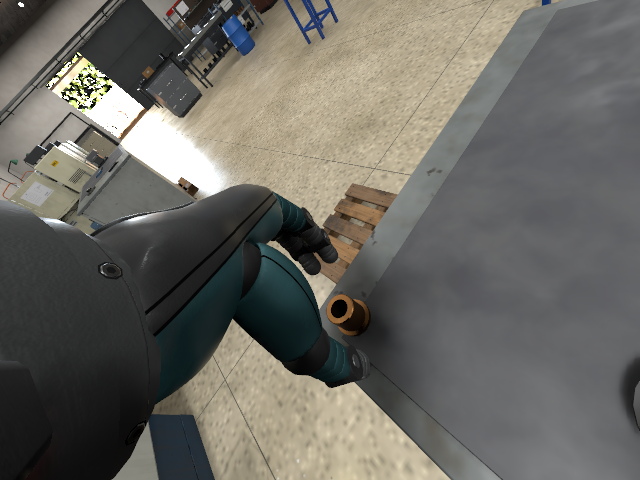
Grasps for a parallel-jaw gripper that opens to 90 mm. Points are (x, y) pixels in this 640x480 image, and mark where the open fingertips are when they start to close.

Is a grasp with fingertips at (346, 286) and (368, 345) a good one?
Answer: Yes

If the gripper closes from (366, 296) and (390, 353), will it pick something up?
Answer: No

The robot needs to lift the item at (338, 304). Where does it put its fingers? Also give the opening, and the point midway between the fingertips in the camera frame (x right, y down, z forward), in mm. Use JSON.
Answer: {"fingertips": [[340, 339], [364, 295]], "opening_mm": 53, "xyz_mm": [36, 84, 285]}

